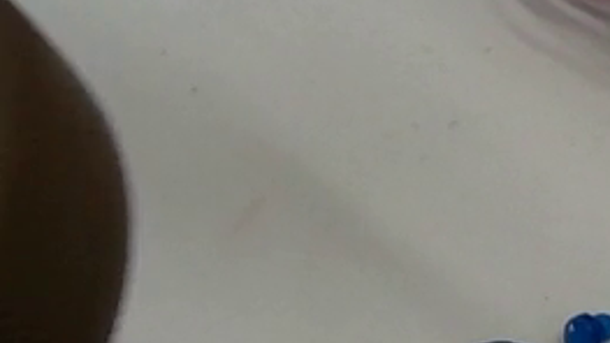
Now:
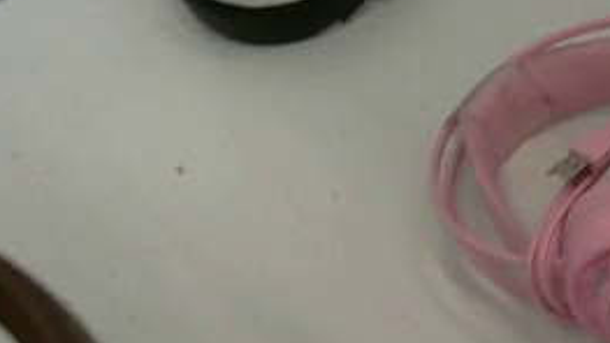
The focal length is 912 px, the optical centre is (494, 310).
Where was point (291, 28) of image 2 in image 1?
out of view
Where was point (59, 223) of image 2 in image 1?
[92, 9]
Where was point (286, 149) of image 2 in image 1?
out of view
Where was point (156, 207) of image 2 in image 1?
out of view
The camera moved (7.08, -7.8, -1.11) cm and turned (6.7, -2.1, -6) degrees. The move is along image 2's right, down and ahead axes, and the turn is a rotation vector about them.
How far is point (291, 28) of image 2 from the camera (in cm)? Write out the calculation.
Same point in image 1: out of view, so can't triangulate
Depth by eye ≈ 58.3 cm
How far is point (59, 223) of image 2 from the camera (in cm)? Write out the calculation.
Same point in image 1: (92, 9)
Lens distortion: small
Corrected for the turn = (92, 9) rotated by (-6.7, 2.1, 6) degrees = (170, 90)
Parallax in y = 90 - 223 = -133 px
Pixels from centre = 90 - 310 = -220 px
Depth = (focal length * move down - pixels from centre * move ahead) / parallax = (912 * (-7.8) - (-220) * (-1.11)) / (-133) = (-7113.6 - 244.2) / (-133) = -7357.8 / (-133) = 55.3 cm
